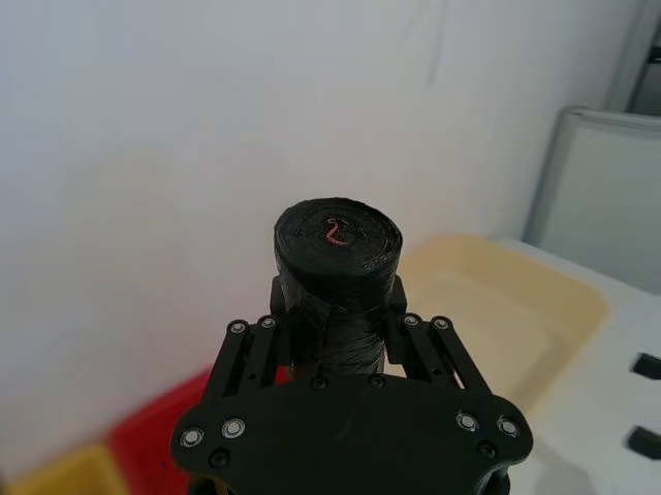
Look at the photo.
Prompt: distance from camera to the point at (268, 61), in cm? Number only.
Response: 30.8

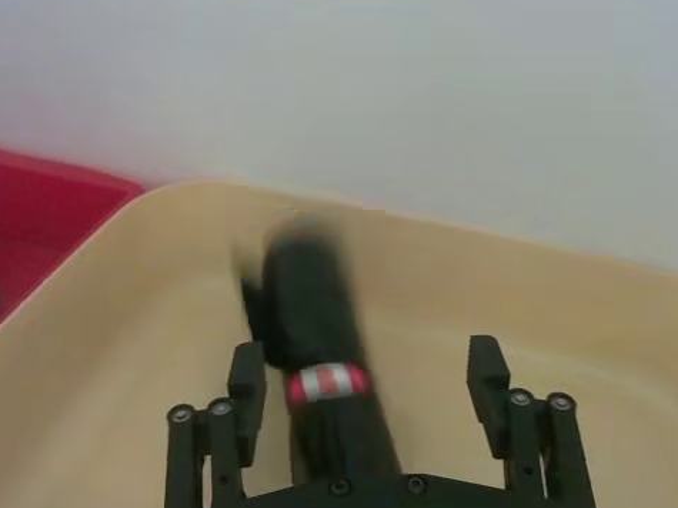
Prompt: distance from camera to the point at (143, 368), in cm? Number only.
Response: 28.3

